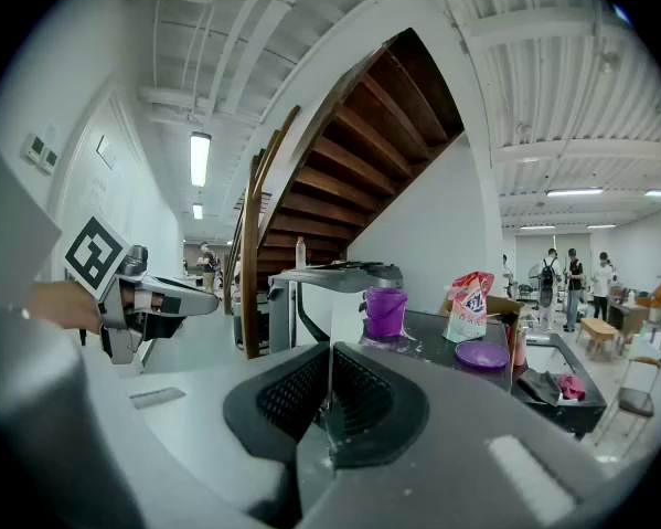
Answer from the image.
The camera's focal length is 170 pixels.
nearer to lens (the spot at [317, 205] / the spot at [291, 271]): The spot at [291, 271].
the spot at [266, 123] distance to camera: 3.8 ft.
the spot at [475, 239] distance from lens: 4.0 ft.
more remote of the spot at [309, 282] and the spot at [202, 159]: The spot at [202, 159].
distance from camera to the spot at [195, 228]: 12.5 ft.
